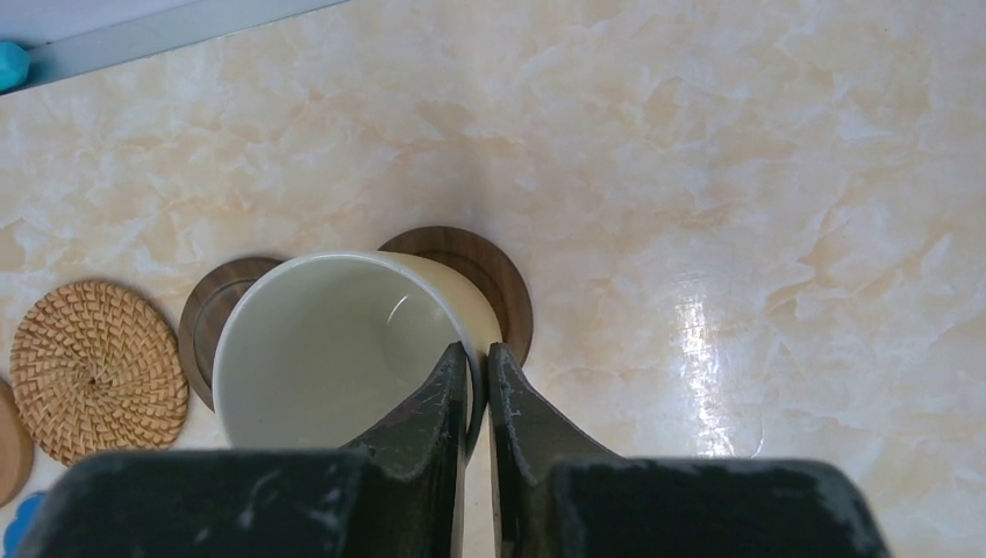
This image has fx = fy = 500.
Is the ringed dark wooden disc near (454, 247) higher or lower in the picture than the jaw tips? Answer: Higher.
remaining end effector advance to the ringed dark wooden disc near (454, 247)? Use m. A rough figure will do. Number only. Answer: 0.09
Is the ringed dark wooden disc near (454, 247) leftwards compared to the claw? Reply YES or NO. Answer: YES.
